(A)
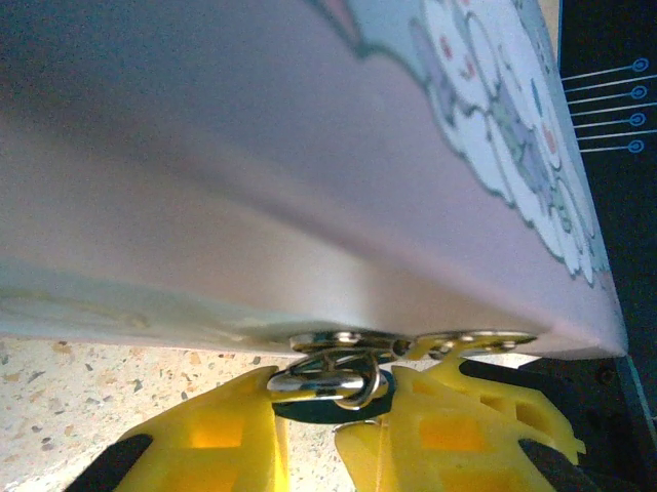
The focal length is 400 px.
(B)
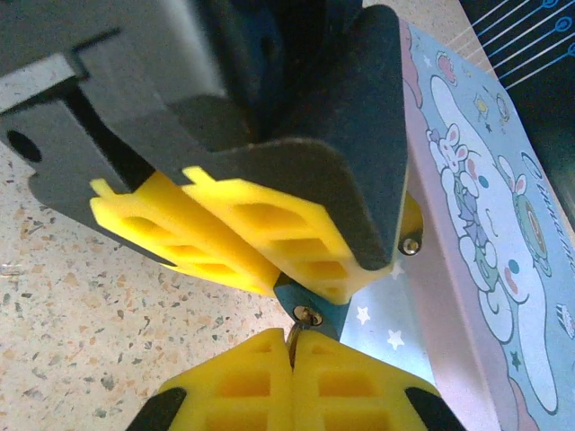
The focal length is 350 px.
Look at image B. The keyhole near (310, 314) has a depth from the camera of 0.093 meters.
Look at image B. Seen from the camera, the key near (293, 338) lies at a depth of 0.085 meters.
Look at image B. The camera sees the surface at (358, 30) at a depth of 0.062 meters.
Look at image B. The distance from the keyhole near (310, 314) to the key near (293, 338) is 0.010 meters.
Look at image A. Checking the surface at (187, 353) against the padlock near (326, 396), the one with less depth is the padlock near (326, 396).
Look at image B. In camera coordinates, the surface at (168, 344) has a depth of 0.121 meters.
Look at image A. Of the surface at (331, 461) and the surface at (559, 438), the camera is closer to the surface at (559, 438).
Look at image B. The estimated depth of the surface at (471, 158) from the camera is 0.142 meters.
